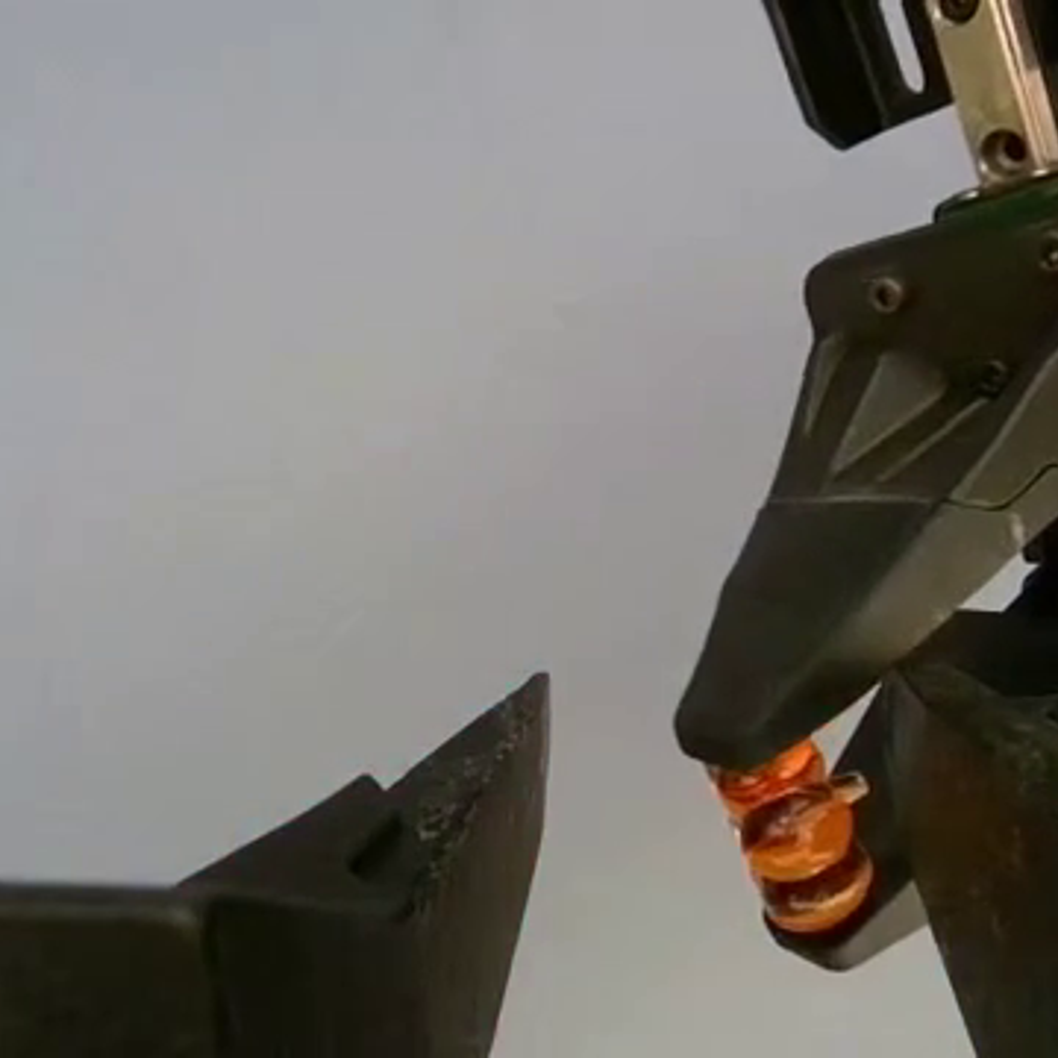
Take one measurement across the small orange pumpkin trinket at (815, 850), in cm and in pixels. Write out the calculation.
Physical size ≈ 2.0 cm
Opposite edges: (779, 757), (844, 924)
Size in the image = sqrt((844 - 779)^2 + (924 - 757)^2) = 179 px
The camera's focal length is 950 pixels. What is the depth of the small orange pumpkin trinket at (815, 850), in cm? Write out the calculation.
Depth = focal length * physical size / size in the image = 950 * 2.0 / 179 = 10.6 cm
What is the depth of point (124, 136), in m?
0.268
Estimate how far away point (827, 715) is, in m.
0.104
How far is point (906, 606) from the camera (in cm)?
10.6
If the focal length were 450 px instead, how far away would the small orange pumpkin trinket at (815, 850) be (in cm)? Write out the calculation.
Depth = focal length * physical size / size in the image = 450 * 2.0 / 179 = 5.0 cm
